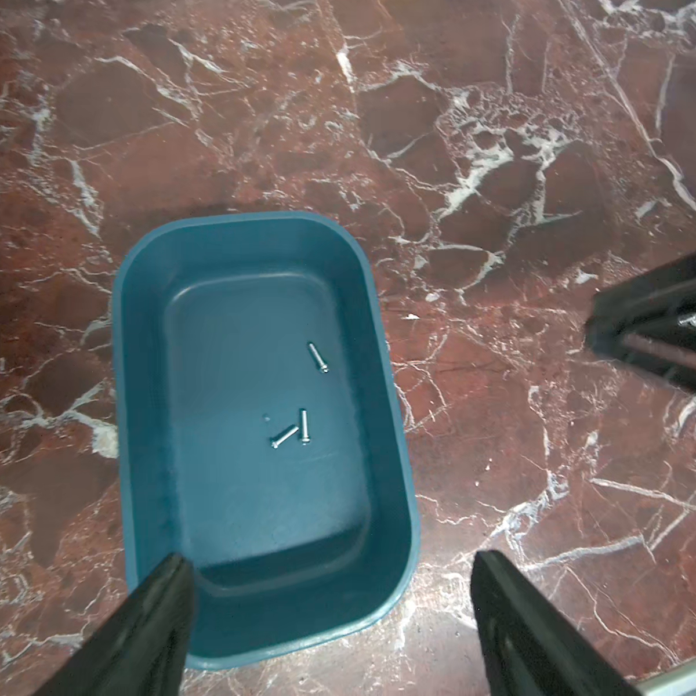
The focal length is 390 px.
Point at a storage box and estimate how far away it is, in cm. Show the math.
Position in the image: (142, 373)
Edges: (119, 452), (403, 424)
Size in the image = sqrt((403 - 119)^2 + (452 - 424)^2) = 285 px
Physical size ≈ 16.6 cm
Depth = focal length * physical size / size in the image = 390 * 16.6 / 285 = 22.7 cm
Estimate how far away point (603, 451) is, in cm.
33.6
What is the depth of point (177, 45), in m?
0.358
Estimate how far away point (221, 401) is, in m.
0.292
